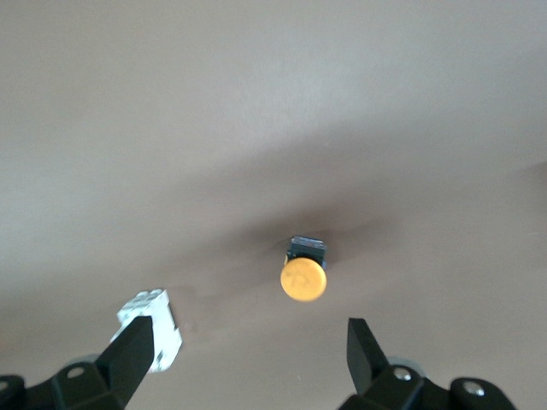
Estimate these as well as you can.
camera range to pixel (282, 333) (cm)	39
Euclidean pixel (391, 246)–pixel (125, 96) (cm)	32
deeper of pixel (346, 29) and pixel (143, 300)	pixel (143, 300)
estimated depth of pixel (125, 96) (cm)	34
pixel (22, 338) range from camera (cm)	42
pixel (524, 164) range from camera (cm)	32
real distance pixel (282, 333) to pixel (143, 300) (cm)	16
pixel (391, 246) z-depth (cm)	35
